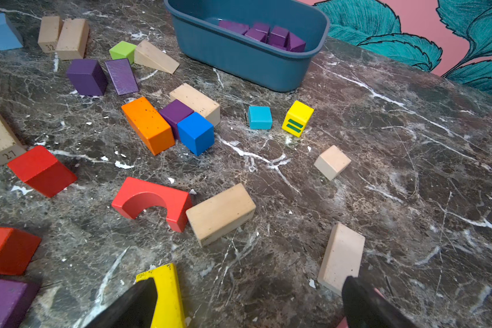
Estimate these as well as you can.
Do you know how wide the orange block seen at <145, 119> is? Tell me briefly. Looks like 3.2 cm.
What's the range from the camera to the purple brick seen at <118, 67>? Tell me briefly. Close to 26.8 cm.
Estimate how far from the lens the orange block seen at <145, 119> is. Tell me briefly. The orange block seen at <145, 119> sits about 22.3 cm away.
